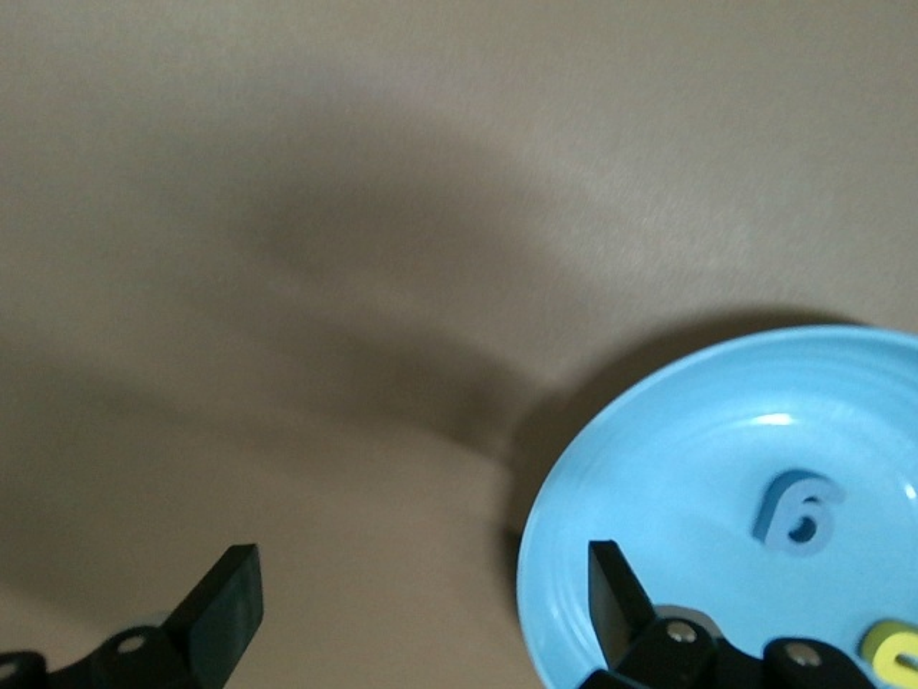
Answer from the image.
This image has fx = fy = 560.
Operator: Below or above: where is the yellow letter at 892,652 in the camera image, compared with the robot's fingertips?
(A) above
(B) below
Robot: (B) below
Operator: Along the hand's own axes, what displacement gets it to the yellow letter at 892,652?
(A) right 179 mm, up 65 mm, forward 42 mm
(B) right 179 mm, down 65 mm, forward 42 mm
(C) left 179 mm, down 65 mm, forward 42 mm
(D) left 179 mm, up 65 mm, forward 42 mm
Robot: (B) right 179 mm, down 65 mm, forward 42 mm
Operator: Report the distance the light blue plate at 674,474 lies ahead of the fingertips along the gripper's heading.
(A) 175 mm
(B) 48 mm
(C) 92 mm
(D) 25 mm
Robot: (B) 48 mm
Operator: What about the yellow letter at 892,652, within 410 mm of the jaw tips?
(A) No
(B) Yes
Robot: (B) Yes
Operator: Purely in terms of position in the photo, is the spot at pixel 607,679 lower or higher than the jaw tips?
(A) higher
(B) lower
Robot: (B) lower
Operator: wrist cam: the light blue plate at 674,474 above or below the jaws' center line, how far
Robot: Up 5 mm
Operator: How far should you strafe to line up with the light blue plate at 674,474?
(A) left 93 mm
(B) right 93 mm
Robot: (B) right 93 mm
